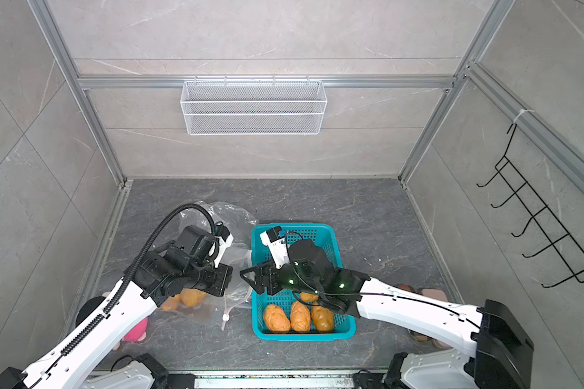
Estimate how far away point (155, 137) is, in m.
1.116
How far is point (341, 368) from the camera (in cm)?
79.3
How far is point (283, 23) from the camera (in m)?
0.815
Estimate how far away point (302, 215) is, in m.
1.115
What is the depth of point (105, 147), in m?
1.111
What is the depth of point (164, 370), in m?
0.672
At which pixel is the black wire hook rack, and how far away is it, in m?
(509, 172), 0.788 m
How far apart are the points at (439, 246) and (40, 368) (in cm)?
119.8
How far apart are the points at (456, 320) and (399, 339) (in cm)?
45.0
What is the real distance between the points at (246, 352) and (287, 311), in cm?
15.7
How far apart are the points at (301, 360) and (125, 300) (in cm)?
55.4
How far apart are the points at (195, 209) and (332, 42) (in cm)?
65.2
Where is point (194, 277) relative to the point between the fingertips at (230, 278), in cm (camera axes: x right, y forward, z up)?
-6.1, -15.5, 4.1
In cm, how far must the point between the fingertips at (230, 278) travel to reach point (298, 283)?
17.6
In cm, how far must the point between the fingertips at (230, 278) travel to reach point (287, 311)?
21.5
